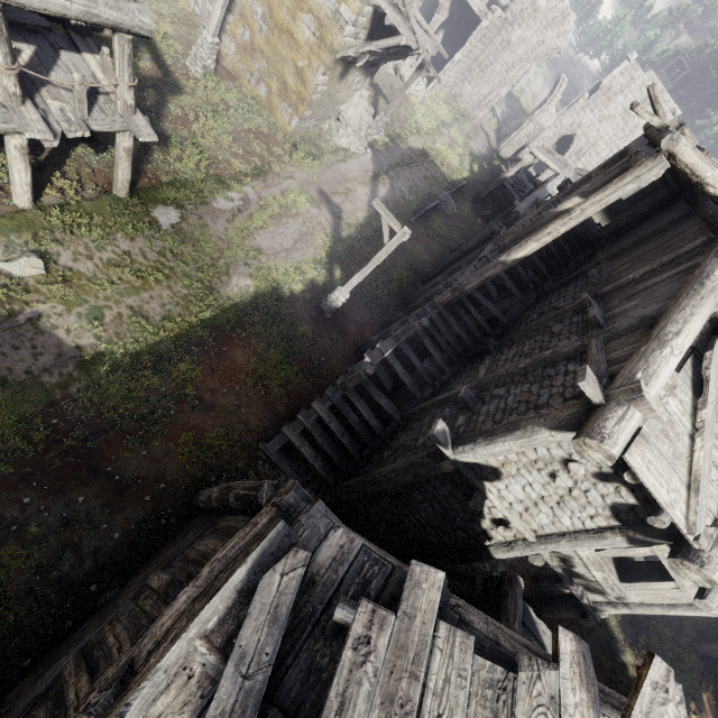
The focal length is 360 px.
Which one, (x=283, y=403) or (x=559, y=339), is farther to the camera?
(x=283, y=403)

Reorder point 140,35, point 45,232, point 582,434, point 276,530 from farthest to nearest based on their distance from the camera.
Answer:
1. point 45,232
2. point 140,35
3. point 582,434
4. point 276,530

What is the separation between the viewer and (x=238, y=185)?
14.2 meters

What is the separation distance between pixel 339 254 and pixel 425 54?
349 inches

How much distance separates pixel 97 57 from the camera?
9453 millimetres

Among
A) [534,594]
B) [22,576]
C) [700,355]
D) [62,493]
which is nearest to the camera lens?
[700,355]

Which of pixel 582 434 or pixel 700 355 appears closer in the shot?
pixel 582 434

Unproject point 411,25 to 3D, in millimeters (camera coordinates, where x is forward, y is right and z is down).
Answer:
(15188, 2207, -14120)

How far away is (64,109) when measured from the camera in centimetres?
854

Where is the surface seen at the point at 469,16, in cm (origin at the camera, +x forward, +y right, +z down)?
(3030, 933, -2892)

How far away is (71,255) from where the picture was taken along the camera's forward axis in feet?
31.4

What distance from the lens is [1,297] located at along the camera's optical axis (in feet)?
27.2

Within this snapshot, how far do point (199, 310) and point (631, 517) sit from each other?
11.7 m

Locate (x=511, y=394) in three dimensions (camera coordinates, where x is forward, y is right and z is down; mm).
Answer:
(7938, 3361, 781)

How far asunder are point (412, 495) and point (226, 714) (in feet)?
19.6

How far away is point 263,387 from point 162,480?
3.68 meters

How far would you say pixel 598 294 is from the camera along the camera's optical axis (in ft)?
29.2

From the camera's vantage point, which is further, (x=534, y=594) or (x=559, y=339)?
(x=534, y=594)

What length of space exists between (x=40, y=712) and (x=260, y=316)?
10004 mm

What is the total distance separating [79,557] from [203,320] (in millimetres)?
6555

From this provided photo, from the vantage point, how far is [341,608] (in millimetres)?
3584

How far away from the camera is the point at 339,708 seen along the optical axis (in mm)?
3080

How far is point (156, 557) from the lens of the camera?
7164 millimetres
